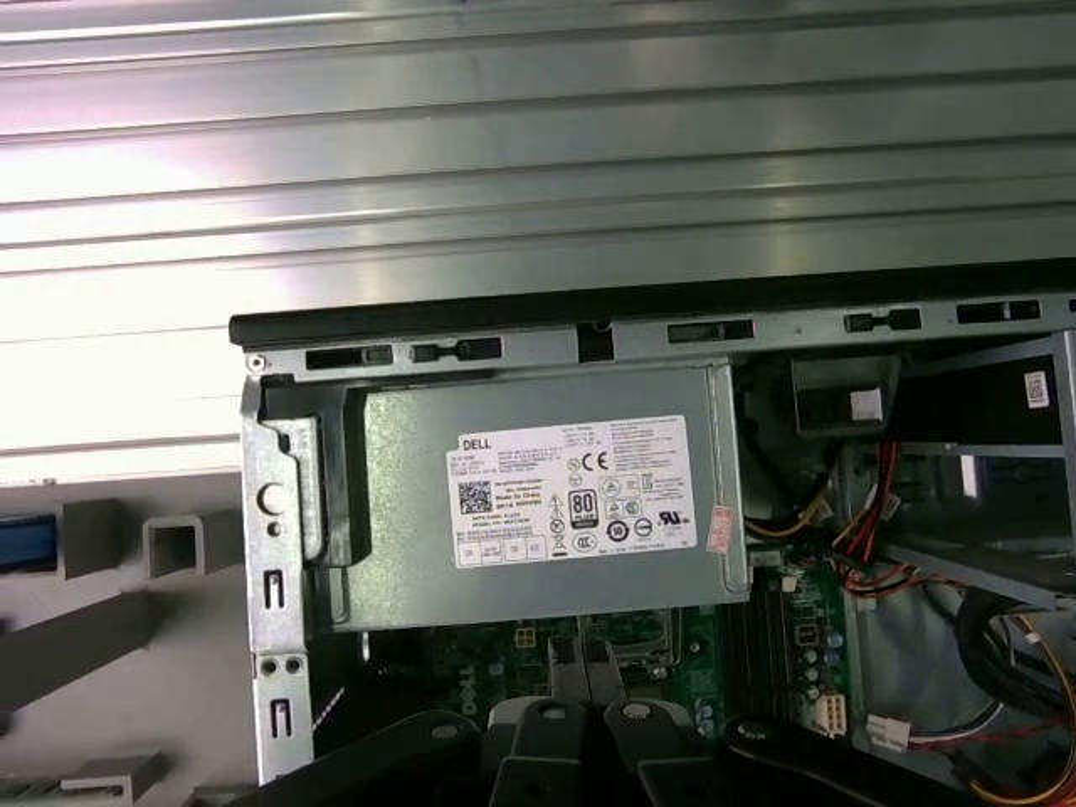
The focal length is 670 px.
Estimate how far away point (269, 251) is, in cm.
37.7
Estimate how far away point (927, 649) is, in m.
0.36
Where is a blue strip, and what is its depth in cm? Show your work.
Pixel: (26, 540)
Edges: (29, 518), (29, 570)
Size in pixels = 570 - 518 = 52 px
Actual size ~ 2.5 cm
Depth = focal length * actual size / size in pixels = 670 * 2.5 / 52 = 32.2 cm
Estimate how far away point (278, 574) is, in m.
0.20
